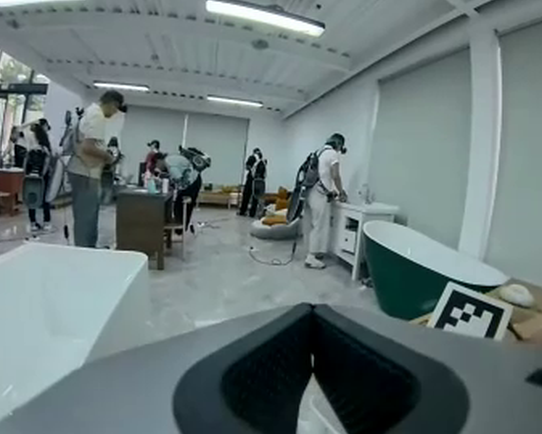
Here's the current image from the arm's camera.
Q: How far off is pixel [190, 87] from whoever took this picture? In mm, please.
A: 4438 mm
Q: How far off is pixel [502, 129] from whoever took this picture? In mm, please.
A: 1437 mm
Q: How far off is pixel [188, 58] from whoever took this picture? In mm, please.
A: 3619 mm
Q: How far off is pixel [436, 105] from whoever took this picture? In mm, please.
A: 2090 mm
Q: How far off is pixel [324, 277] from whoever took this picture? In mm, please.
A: 2567 mm
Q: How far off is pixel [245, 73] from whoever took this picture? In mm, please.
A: 4075 mm
